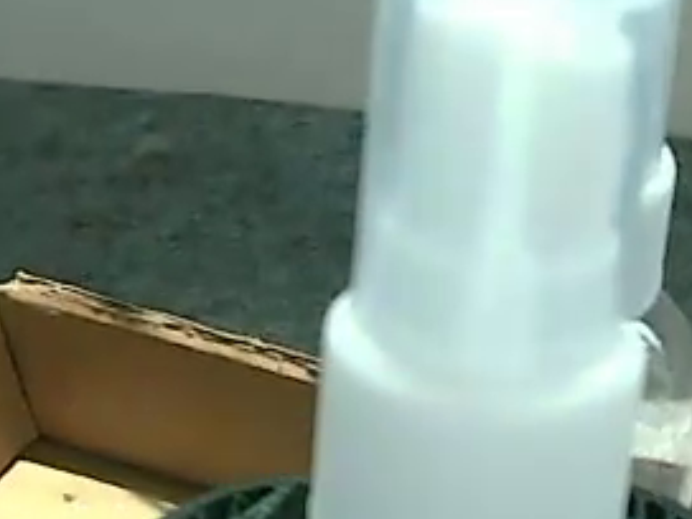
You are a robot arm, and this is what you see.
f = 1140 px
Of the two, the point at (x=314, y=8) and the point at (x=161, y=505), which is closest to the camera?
It's the point at (x=161, y=505).
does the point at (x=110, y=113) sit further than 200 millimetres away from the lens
yes
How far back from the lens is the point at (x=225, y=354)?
The point at (x=225, y=354) sits about 215 millimetres away.
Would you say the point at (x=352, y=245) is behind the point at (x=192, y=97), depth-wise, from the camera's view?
no
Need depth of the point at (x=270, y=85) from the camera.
About 360 millimetres.
